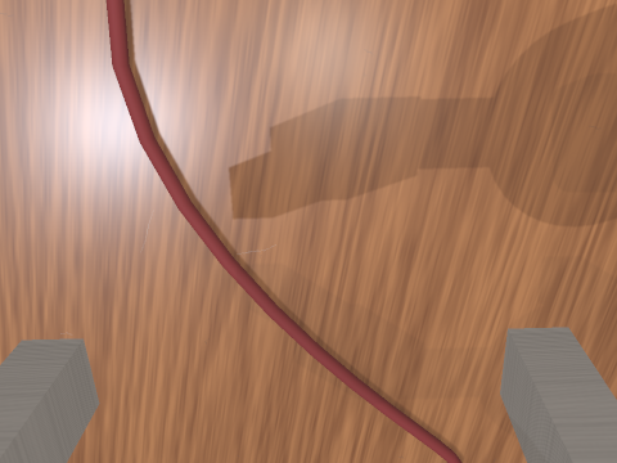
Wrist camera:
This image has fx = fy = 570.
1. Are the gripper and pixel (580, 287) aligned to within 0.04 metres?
nope
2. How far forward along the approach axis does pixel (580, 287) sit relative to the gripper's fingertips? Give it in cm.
8.0 centimetres along the approach axis.
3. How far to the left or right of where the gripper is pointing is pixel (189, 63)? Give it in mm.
Just about 37 millimetres to the left.
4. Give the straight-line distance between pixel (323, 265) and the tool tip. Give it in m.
Approximately 0.081 metres.
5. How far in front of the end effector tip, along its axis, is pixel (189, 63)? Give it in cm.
Approx. 8.1 centimetres.
